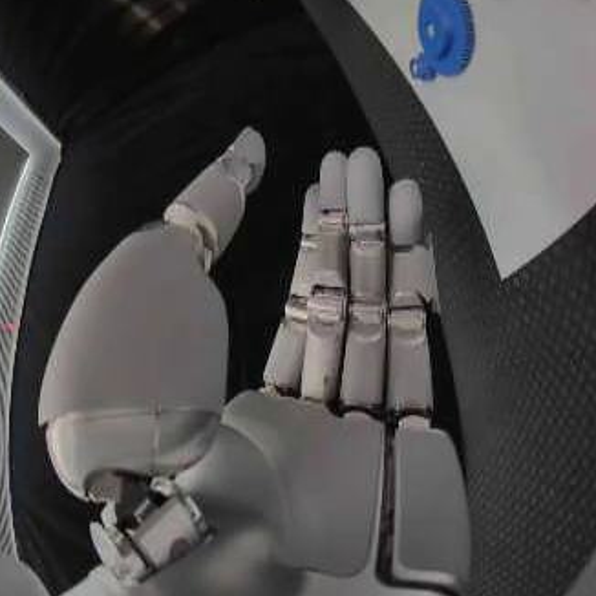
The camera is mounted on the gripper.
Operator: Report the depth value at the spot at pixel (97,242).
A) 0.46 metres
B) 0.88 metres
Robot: B) 0.88 metres
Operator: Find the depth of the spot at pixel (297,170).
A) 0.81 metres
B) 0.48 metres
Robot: A) 0.81 metres
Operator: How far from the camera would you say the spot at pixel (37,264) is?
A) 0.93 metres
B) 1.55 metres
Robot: A) 0.93 metres
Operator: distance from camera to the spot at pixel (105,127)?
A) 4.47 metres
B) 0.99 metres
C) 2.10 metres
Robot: B) 0.99 metres
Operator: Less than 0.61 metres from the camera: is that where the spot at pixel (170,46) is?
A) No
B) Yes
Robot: A) No
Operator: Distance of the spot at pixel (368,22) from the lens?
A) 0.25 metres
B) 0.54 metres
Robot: A) 0.25 metres
